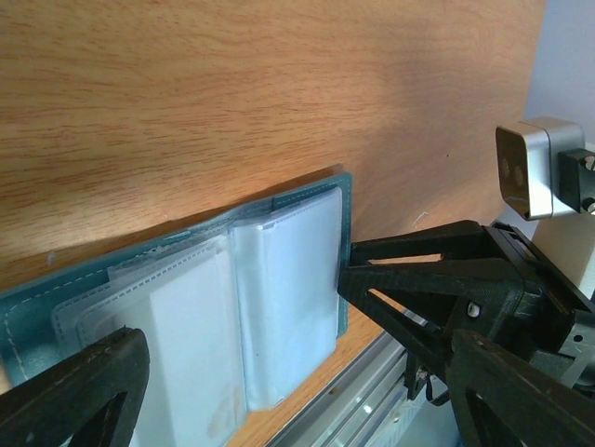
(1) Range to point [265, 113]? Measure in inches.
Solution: Looks like 5.7 in.
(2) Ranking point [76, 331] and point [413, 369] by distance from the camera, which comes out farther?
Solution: Point [413, 369] is farther.
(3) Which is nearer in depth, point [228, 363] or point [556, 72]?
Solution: Looks like point [228, 363].
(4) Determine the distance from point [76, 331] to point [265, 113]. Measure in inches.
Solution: Roughly 3.9 in in a straight line.
